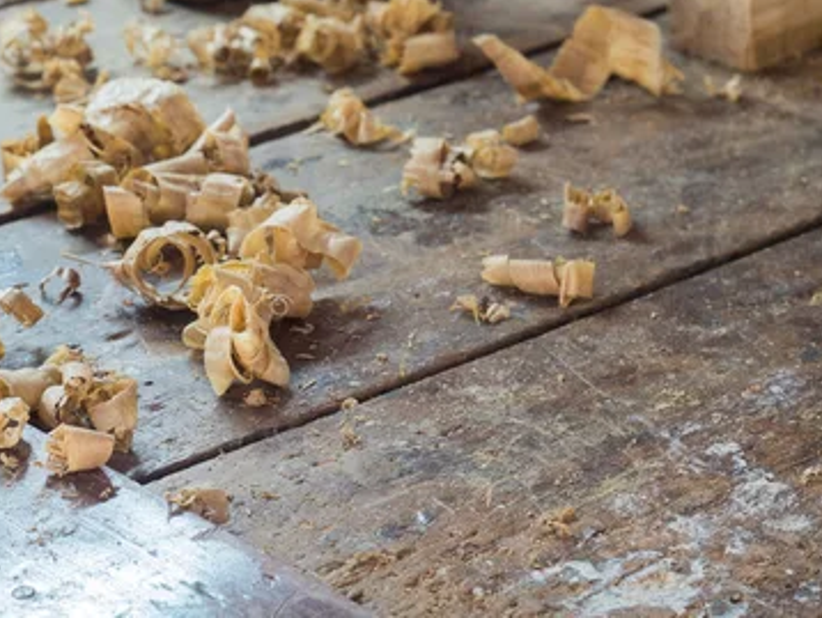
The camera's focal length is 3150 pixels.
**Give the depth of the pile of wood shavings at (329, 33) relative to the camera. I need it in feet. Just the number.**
4.8

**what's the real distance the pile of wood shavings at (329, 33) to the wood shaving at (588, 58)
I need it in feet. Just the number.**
0.4

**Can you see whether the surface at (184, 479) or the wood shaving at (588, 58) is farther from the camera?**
wood shaving at (588, 58)

